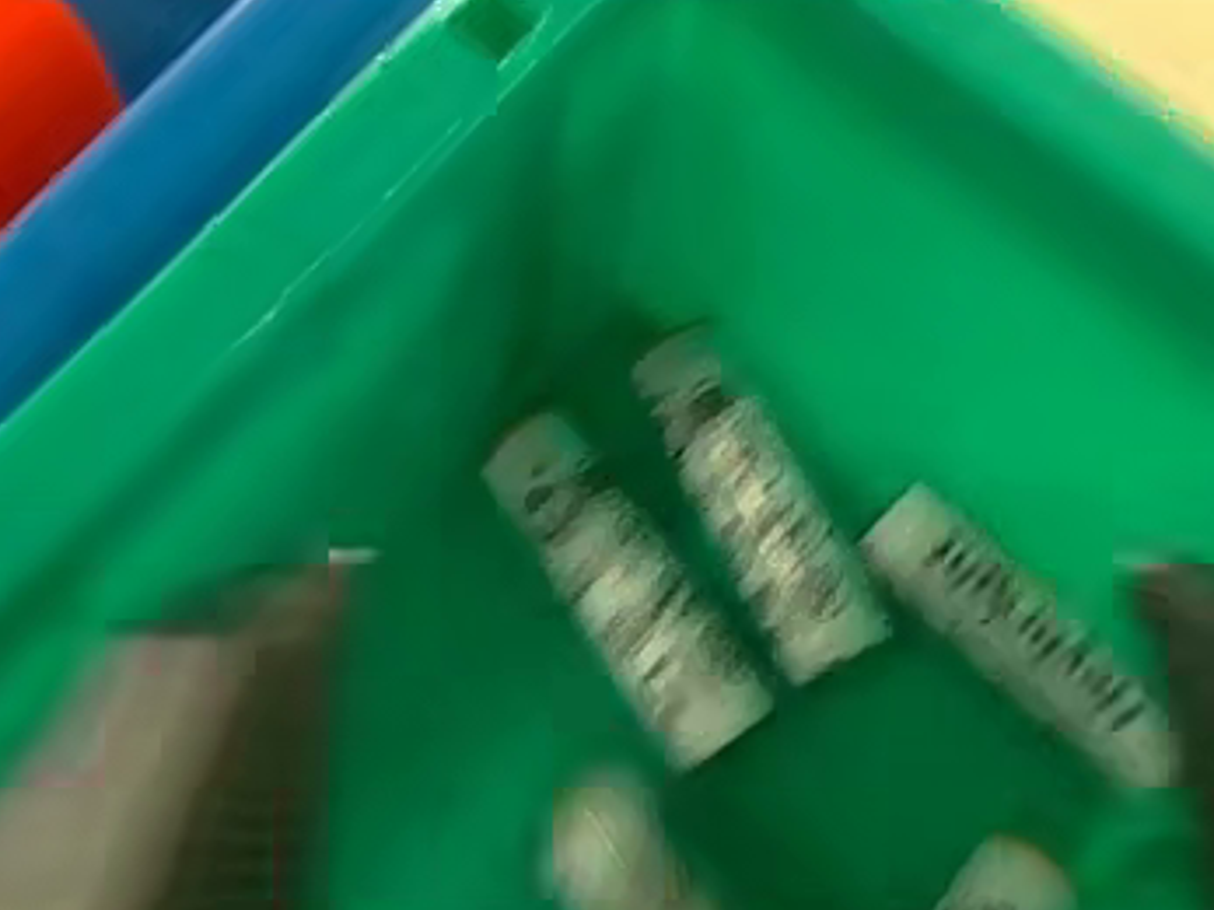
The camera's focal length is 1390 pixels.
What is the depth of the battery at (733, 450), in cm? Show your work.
Actual span ≈ 5.1 cm
Edge pixels: (673, 336), (844, 661)
Span in the image = √((844 − 673)² + (661 − 336)²) = 367 px
Depth = focal length × actual span / span in the image = 1390 × 5.1 / 367 = 19.3 cm
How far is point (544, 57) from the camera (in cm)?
13.0
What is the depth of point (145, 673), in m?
0.074
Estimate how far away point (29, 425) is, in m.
0.114
